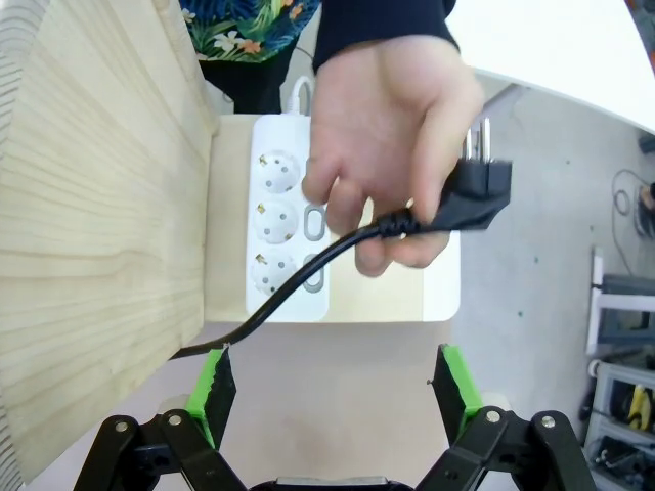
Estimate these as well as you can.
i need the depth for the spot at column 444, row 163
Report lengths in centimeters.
16.4 centimeters.
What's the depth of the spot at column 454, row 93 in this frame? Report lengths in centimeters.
Estimated at 16.1 centimeters.
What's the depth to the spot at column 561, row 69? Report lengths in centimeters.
48.2 centimeters.
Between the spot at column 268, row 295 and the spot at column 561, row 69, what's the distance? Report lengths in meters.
approx 0.587 meters
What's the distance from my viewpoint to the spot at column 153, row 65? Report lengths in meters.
The spot at column 153, row 65 sits about 0.155 meters away.
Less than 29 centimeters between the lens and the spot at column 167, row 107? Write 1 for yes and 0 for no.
1
